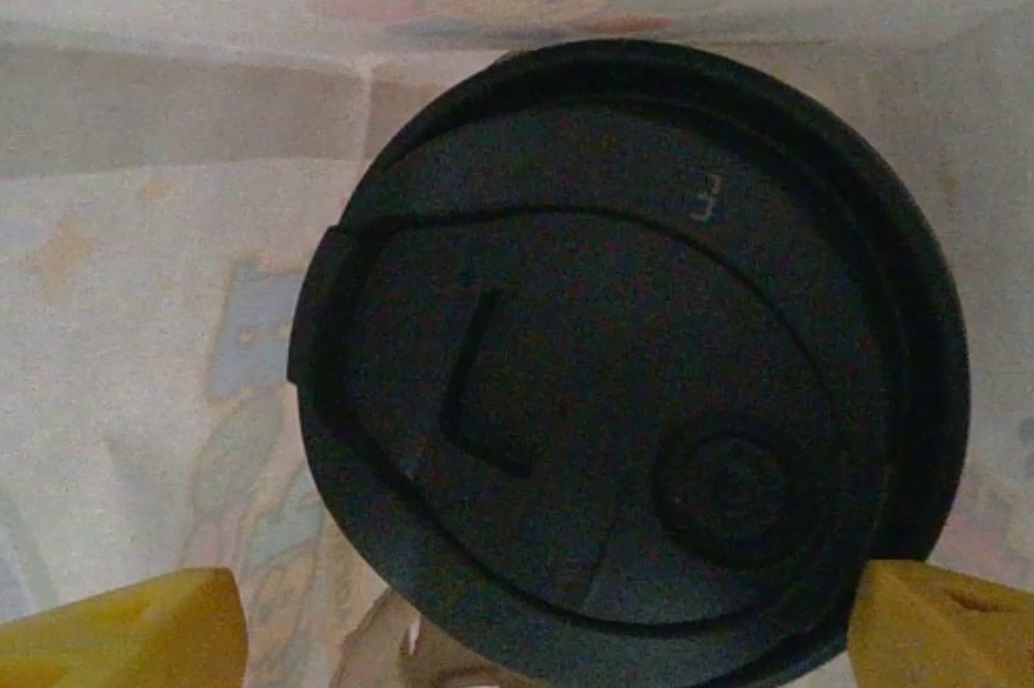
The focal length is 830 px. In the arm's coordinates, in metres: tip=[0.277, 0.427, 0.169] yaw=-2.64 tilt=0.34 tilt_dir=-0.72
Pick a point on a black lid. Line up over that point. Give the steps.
Black lid: at (630, 362)
Going straight down, the gripper lands at: (555, 575)
Gap right in the image ≈ 0.009 m
Gap up in the image ≈ 0.026 m
Image right, in the arm's axes = (cos(yaw), sin(yaw)) = (cos(-2.64), sin(-2.64)) = (-0.877, -0.481)
Image up, in the arm's axes = (-sin(yaw), cos(yaw)) = (0.481, -0.877)
Move = gap right × image right + gap up × image up = 0.009 × (-0.877, -0.481) + 0.026 × (0.481, -0.877) = (0.005, -0.027) m
Target = tip + move = (0.277, 0.427) + (0.005, -0.027) = (0.282, 0.400) m
Distance to move = √(0.005² + (-0.027)²) = 0.027 m
Lined up before moving (within 0.02 m)? 0.027 ≥ 0.02, so no
